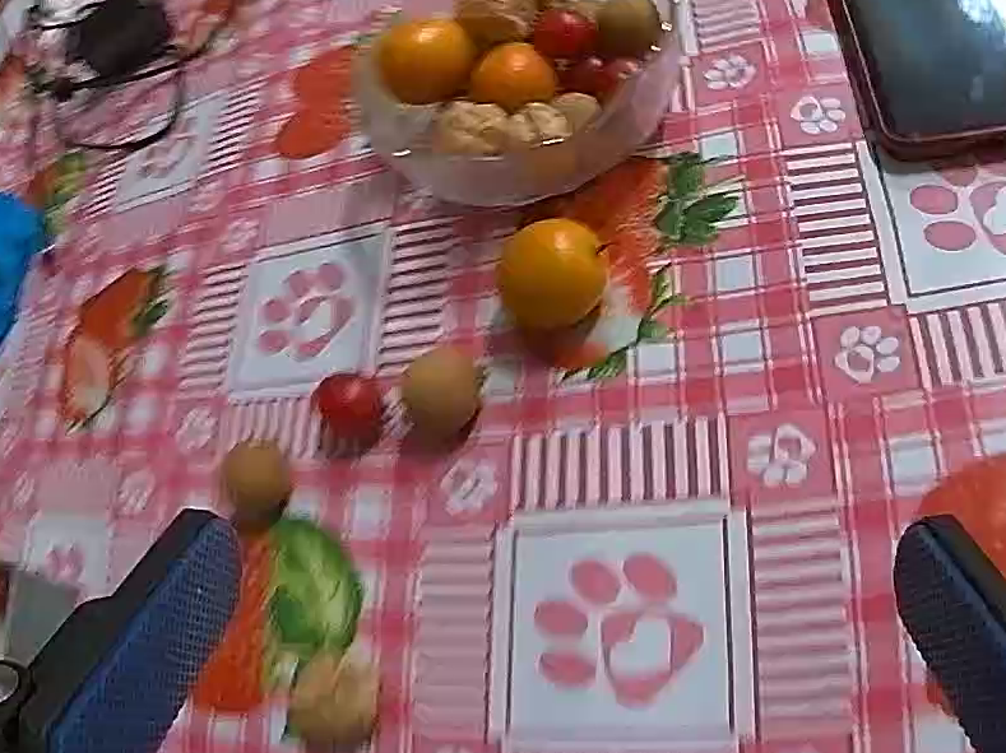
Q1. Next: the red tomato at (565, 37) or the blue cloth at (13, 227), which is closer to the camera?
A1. the red tomato

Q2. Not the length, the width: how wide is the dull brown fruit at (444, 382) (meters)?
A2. 0.026 m

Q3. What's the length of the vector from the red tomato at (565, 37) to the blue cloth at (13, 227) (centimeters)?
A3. 36.6 cm

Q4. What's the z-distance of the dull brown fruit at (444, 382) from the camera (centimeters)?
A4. 24.0 cm

